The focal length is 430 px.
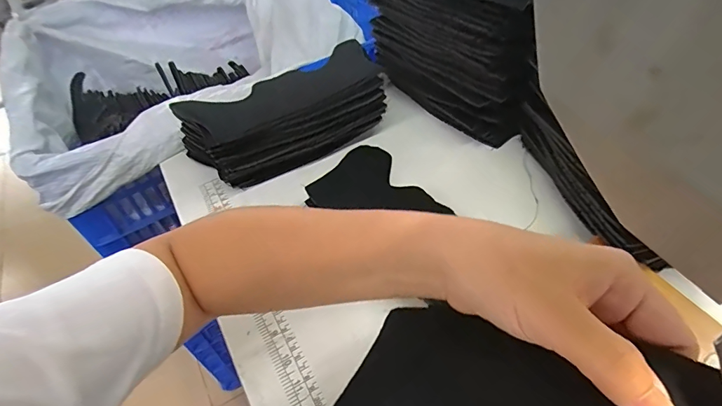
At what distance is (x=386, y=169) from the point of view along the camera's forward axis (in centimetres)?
51.9

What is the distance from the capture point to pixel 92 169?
53.5 cm

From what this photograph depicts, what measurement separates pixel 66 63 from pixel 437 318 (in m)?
0.909

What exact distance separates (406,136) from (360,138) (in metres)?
0.060

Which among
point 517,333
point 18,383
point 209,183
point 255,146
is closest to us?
point 517,333

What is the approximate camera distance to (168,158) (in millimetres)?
569

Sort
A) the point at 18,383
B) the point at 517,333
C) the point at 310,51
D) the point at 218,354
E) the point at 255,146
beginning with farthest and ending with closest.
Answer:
the point at 218,354, the point at 310,51, the point at 255,146, the point at 18,383, the point at 517,333

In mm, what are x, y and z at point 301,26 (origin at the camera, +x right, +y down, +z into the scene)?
(-106, -314, 766)

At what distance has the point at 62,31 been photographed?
2.671 feet

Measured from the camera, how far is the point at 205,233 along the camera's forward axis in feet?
0.971

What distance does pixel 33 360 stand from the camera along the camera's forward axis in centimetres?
20.5

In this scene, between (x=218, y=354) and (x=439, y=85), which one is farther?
(x=218, y=354)

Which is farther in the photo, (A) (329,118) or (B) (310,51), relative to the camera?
(B) (310,51)

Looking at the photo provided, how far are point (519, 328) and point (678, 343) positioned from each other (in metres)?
0.061

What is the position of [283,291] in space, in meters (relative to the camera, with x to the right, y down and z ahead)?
(-0.051, 0.058, 0.283)

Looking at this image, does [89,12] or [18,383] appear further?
[89,12]

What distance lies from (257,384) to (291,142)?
9.99 inches

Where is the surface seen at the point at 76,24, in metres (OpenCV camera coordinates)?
(-0.563, -0.353, 0.850)

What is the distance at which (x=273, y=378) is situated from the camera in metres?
0.366

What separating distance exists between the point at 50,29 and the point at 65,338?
0.818 meters

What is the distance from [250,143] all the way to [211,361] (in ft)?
2.402

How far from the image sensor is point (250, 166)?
0.488m

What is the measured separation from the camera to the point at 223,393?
110.9 cm
